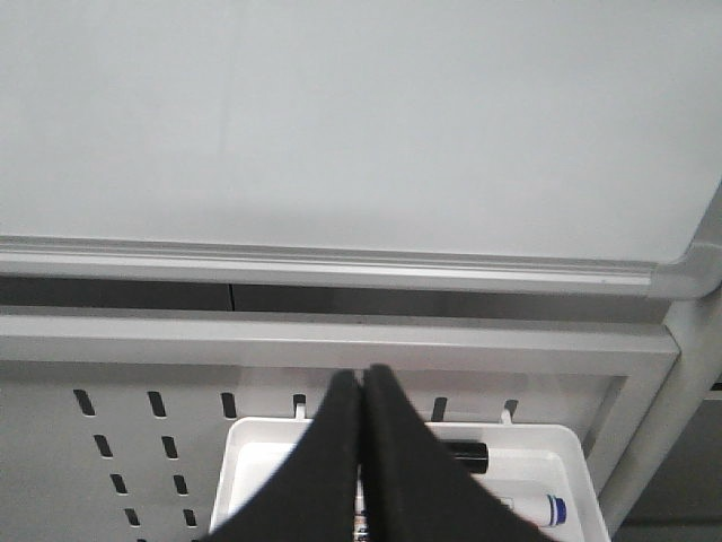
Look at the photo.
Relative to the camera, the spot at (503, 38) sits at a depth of 0.195 m.
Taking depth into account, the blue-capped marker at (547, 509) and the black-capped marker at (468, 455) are 0.049 m apart.
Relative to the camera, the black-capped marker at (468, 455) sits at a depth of 0.323 m.
